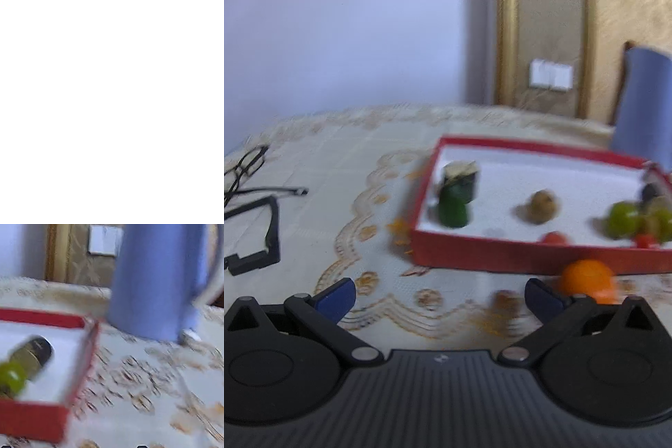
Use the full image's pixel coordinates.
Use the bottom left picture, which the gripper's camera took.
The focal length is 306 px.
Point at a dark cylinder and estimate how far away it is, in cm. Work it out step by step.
Position in the image: (33, 354)
Endpoints: (22, 343), (44, 366)
Span in pixels = √((44 − 22)² + (366 − 343)²) = 32 px
Physical span ≈ 3.0 cm
Depth = focal length × physical span ÷ span in pixels = 306 × 3.0 ÷ 32 = 28.7 cm
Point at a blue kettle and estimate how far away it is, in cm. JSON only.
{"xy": [164, 259], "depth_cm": 37.1}
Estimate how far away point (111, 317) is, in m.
0.457
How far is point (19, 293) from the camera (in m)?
0.573
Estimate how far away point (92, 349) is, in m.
0.292
